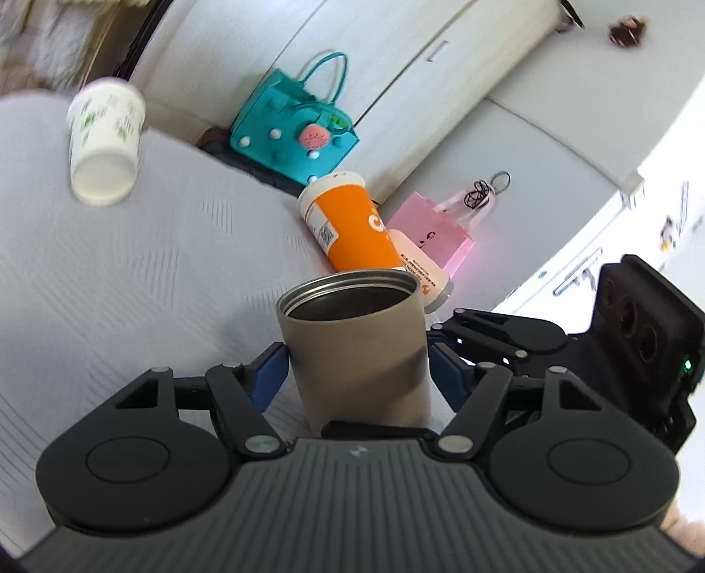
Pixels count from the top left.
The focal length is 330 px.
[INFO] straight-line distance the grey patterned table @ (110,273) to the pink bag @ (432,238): 96.5 centimetres
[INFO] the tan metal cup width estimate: 6.2 centimetres
